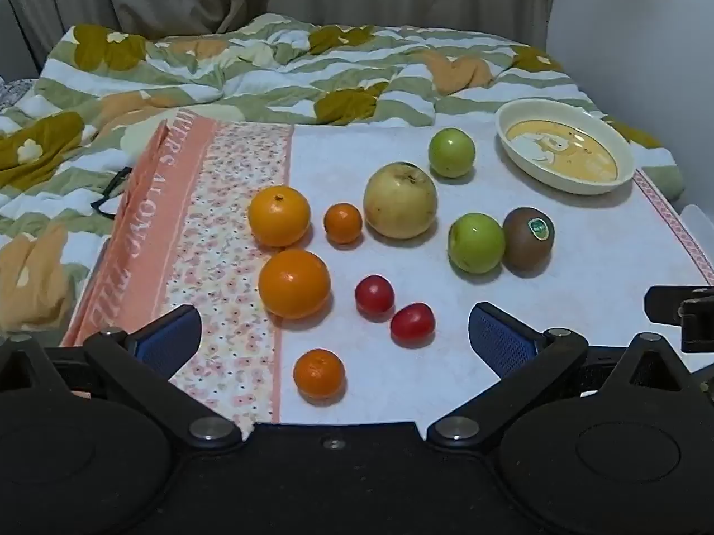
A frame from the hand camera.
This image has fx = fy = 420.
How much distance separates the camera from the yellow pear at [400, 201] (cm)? 36.4 cm
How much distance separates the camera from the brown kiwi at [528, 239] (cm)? 34.3 cm
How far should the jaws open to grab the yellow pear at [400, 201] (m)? 0.069 m
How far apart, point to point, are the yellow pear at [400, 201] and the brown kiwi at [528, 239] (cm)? 12.1 cm
